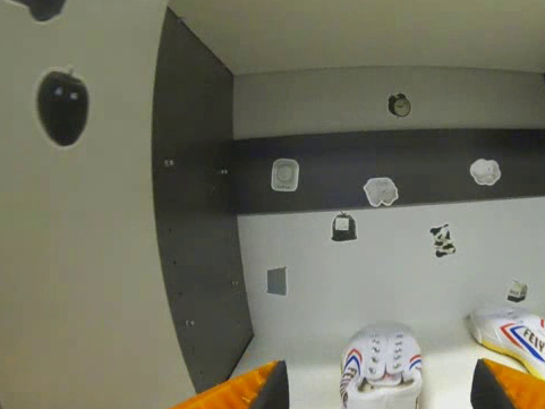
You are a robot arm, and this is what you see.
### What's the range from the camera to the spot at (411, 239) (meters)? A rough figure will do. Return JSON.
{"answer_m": 0.48}

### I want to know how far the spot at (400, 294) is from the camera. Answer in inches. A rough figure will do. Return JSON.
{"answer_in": 19}

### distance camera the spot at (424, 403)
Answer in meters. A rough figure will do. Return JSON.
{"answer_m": 0.28}

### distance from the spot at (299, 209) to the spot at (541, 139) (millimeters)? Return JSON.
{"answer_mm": 389}

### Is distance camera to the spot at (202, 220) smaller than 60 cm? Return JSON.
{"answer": true}

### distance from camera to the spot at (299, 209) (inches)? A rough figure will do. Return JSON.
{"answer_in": 20}

